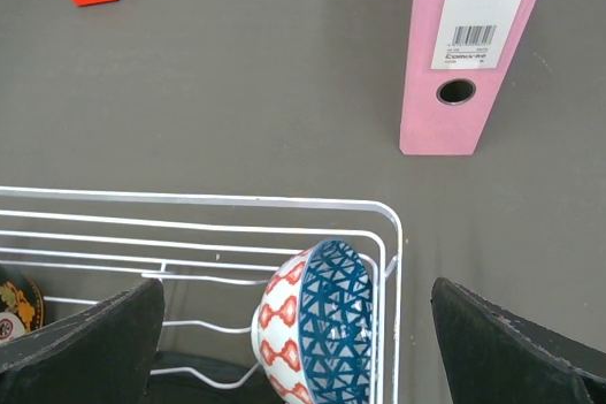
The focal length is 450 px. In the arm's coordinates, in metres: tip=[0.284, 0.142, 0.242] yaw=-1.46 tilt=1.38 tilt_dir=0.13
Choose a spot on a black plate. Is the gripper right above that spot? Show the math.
Black plate: pixel (178, 401)
Where the gripper would land: (325, 374)
Error right in the image ≈ -0.077 m
Error up in the image ≈ -0.021 m
Image right, in the arm's axes = (cos(yaw), sin(yaw)) = (cos(-1.46), sin(-1.46)) = (0.111, -0.994)
Image up, in the arm's axes = (-sin(yaw), cos(yaw)) = (0.994, 0.111)
Move = error right × image right + error up × image up = -0.077 × (0.111, -0.994) + (-0.021) × (0.994, 0.111) = (-0.029, 0.074) m
New position = tip + move = (0.284, 0.142) + (-0.029, 0.074) = (0.255, 0.216) m
Distance to move = √((-0.029)² + 0.074²) = 0.079 m
Lined up (within 0.02 m)? 0.079 ≥ 0.02, so no
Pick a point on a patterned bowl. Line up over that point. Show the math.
Patterned bowl: pixel (324, 313)
Where the gripper would land: (325, 374)
Error right in the image ≈ 0.000 m
Error up in the image ≈ 0.040 m
Image right, in the arm's axes = (cos(yaw), sin(yaw)) = (cos(-1.46), sin(-1.46)) = (0.111, -0.994)
Image up, in the arm's axes = (-sin(yaw), cos(yaw)) = (0.994, 0.111)
Move = error right × image right + error up × image up = 0.000 × (0.111, -0.994) + 0.040 × (0.994, 0.111) = (0.040, 0.004) m
New position = tip + move = (0.284, 0.142) + (0.040, 0.004) = (0.324, 0.146) m
Distance to move = √(0.040² + 0.004²) = 0.040 m
Lined up already (within 0.02 m)? 0.040 ≥ 0.02, so no
